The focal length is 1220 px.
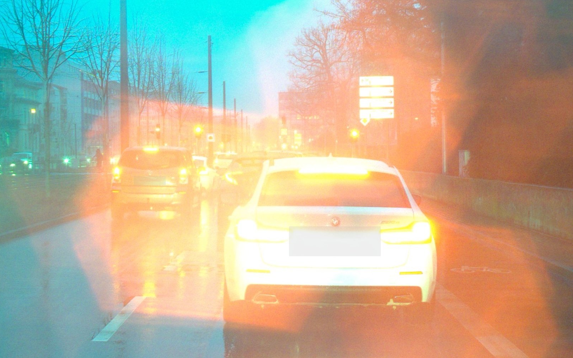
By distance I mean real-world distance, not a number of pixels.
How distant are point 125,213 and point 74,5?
859 centimetres

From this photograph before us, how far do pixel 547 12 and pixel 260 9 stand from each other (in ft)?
109

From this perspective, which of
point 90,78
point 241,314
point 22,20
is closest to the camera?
point 241,314

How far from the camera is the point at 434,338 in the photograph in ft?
31.8

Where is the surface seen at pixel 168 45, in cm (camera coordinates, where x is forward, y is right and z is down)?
(5166, -500, -561)

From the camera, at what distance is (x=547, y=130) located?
87.9ft

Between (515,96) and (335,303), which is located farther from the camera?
(515,96)

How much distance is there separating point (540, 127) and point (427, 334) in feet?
66.4

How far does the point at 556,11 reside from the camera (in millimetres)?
30032

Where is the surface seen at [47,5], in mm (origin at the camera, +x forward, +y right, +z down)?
(31226, -6124, -4407)

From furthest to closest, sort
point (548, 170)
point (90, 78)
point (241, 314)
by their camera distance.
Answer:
point (90, 78)
point (548, 170)
point (241, 314)

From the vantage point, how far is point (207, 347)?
9.68 meters

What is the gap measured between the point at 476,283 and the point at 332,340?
1.23m

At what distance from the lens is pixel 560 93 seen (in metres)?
24.8

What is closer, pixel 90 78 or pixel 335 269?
pixel 335 269

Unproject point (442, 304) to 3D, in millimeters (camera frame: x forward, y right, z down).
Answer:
(9716, 1242, 995)

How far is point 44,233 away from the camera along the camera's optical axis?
70.7 feet

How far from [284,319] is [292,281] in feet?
1.01

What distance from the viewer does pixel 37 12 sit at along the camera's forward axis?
1222 inches

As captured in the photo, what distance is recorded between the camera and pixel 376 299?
9744 mm

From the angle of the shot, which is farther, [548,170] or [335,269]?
[548,170]

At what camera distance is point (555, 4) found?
101 ft

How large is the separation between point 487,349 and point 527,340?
1.13 feet
